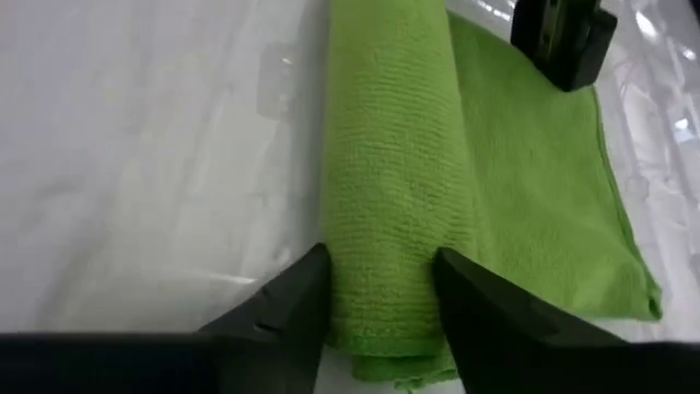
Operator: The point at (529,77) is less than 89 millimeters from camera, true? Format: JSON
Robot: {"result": false}
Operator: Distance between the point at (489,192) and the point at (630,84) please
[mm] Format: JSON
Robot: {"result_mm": 262}
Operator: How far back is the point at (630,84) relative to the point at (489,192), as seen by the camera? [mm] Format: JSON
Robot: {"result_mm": 156}
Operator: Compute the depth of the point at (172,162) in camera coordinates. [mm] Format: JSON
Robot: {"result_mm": 95}
